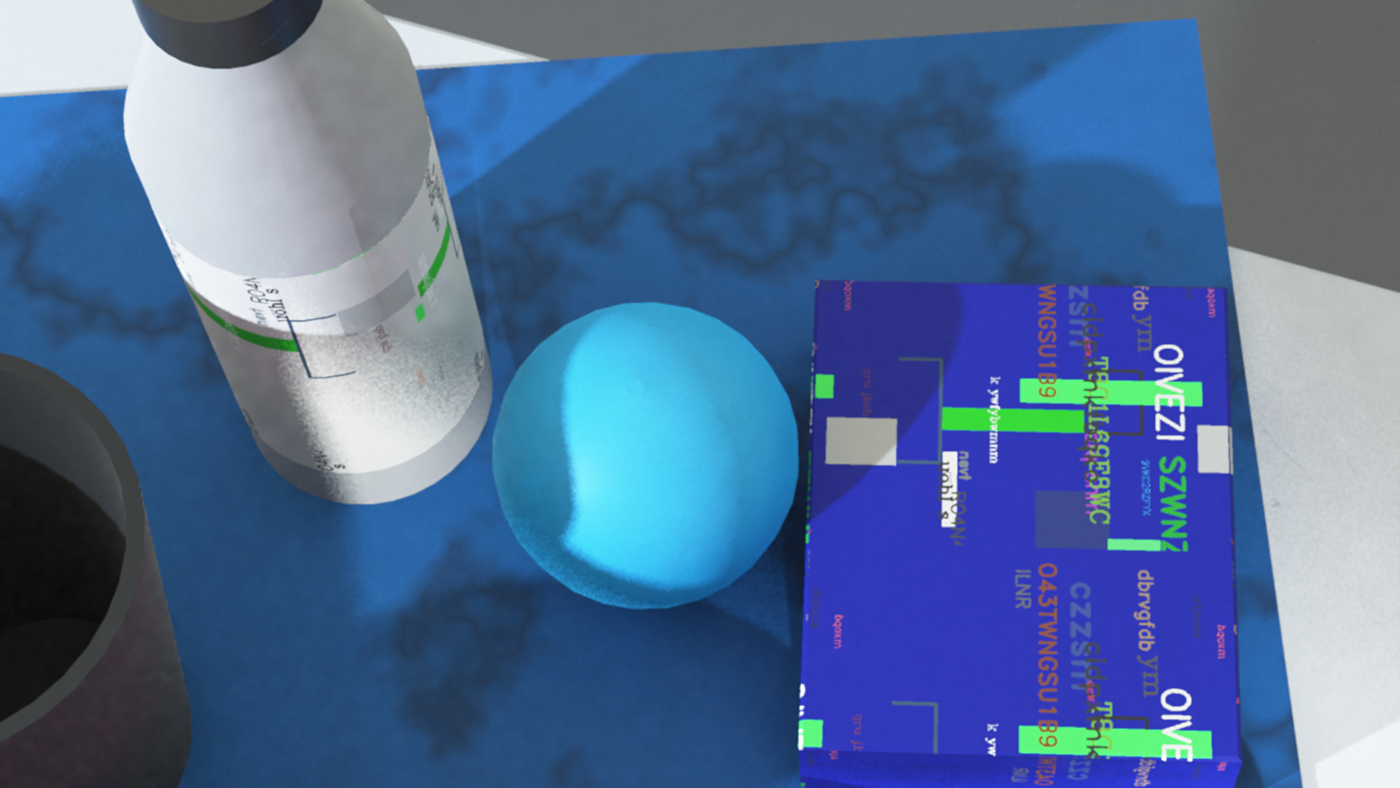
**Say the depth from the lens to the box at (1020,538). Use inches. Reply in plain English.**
Somewhere near 21.5 inches.

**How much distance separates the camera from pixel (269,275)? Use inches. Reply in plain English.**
The camera is 19.7 inches from pixel (269,275).

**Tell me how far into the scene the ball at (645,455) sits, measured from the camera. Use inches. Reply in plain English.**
That's 20.8 inches.

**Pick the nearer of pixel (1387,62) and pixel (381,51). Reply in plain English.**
Pixel (381,51), by the look of it.

